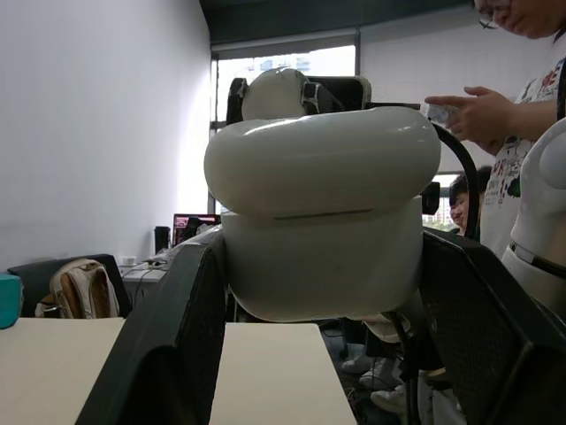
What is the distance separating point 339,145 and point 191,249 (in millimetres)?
41

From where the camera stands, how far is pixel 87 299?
0.959m

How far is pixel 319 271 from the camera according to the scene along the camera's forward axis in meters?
0.087

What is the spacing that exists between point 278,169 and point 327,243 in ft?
0.076

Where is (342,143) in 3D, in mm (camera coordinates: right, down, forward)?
(13, -15, 75)

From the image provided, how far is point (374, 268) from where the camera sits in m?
0.086

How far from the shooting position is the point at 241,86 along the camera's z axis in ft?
0.588

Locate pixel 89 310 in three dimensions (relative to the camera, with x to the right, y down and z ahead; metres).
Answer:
(-0.537, 0.267, 0.961)

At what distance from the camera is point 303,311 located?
90mm

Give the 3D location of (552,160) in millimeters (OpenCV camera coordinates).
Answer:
(178, -36, 225)

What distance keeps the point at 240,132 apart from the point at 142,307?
42 millimetres

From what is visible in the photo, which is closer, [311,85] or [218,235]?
[218,235]

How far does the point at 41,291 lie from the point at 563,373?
44.97 inches

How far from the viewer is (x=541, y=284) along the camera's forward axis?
0.246 metres

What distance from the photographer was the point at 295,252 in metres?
0.087

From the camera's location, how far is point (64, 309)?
93.4cm

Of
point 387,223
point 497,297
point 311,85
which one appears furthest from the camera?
point 311,85

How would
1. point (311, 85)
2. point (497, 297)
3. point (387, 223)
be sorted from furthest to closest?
point (311, 85) → point (387, 223) → point (497, 297)

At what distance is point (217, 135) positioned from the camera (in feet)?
0.265

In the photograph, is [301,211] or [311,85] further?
[311,85]

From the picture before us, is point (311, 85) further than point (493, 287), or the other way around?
point (311, 85)

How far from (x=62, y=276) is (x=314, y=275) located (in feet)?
3.459
